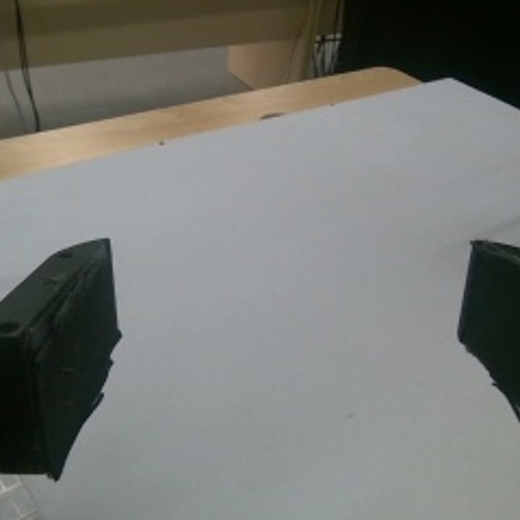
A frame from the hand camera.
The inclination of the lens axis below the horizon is 42 degrees.
